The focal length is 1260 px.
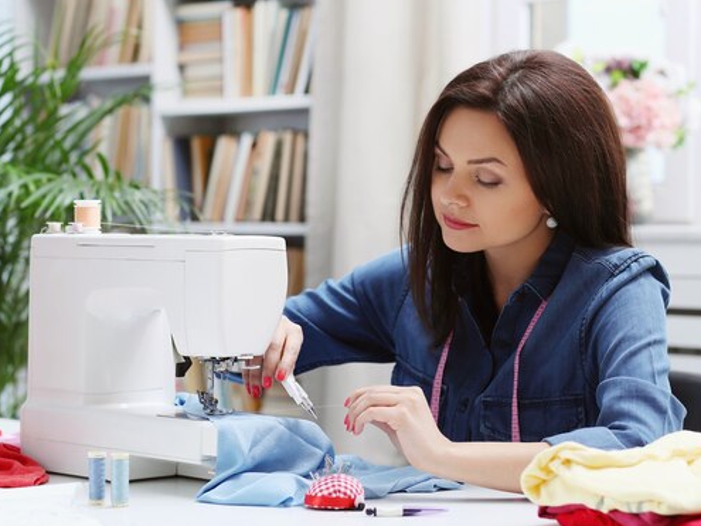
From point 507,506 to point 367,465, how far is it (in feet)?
0.98

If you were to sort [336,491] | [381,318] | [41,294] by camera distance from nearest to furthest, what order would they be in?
[336,491]
[41,294]
[381,318]

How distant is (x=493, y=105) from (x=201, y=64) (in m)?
2.48

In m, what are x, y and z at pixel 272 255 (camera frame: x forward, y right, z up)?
(1.58, -0.10, 0.01)

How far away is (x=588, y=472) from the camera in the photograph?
1273 mm

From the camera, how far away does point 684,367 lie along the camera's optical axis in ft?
9.89

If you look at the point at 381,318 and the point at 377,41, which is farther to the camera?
the point at 377,41

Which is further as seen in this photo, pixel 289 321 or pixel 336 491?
pixel 289 321

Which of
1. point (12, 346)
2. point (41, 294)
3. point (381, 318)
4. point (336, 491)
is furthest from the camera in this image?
point (12, 346)

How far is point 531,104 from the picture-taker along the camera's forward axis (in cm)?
172

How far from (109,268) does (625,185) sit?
2.39 feet

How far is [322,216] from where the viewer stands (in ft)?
12.2

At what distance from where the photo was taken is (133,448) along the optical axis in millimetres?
1613

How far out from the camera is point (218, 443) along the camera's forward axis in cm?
154

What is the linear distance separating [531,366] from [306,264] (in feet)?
6.74

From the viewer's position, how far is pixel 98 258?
5.48 feet

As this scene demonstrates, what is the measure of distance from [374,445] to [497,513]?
1.30 m

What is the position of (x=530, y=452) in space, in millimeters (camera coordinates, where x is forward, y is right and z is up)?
(1467, 210, -222)

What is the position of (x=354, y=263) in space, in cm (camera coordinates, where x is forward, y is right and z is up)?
(353, 1, 0)

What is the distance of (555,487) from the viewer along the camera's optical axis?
130cm

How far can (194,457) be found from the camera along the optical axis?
5.07 ft

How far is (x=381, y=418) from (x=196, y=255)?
0.30 m

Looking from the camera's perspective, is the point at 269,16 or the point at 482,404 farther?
the point at 269,16
